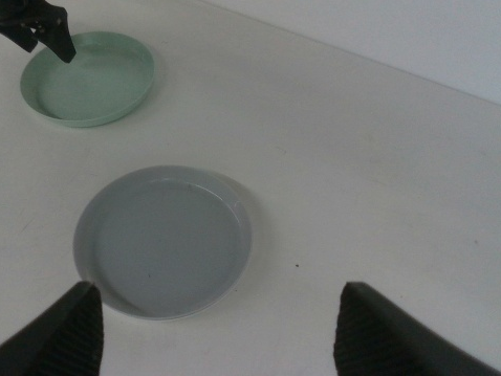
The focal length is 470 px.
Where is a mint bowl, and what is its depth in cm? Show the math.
Location: (88, 78)
Endpoints: (21, 79), (153, 79)
Apparent size = 153 - 21 = 132 px
Actual size: about 18.4 cm
Depth = focal length * actual size / apparent size = 470 * 18.4 / 132 = 65.5 cm
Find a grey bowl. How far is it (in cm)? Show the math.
Location: (164, 240)
Endpoints: (73, 242), (252, 242)
Apparent size = 252 - 73 = 179 px
Actual size: about 18.3 cm
Depth = focal length * actual size / apparent size = 470 * 18.3 / 179 = 48.1 cm
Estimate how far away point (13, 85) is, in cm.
68.1
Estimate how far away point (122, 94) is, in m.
0.644
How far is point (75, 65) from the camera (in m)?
0.688
